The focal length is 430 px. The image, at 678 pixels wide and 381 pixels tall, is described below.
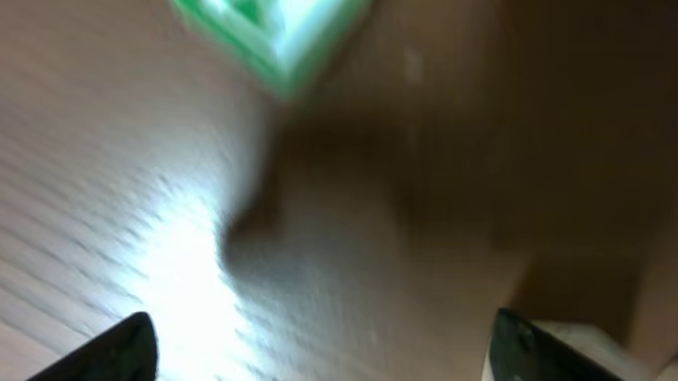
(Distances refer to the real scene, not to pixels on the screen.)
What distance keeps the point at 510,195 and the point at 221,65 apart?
0.271ft

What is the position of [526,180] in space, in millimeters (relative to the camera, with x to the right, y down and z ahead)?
(49, -3, 115)

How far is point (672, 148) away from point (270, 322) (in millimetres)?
116

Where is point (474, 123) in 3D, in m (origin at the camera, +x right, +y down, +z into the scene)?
(0.035, -0.017, 0.112)

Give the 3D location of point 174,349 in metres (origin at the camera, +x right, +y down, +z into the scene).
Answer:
(-0.049, 0.048, 0.125)

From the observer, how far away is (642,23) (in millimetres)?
108

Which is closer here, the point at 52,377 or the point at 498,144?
the point at 52,377

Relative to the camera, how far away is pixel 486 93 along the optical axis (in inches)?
4.36

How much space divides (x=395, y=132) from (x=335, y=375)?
2.86 inches

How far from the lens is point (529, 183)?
11.5 cm

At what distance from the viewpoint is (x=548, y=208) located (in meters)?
0.117

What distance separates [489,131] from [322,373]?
83 millimetres

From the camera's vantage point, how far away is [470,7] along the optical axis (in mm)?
107

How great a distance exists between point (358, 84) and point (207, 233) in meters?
0.057

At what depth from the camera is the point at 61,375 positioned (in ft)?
0.209

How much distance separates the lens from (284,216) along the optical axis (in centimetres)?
11.7

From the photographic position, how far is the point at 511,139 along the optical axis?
11.3 centimetres

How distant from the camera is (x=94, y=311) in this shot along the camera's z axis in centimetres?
12.2

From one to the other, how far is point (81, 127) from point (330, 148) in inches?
2.65
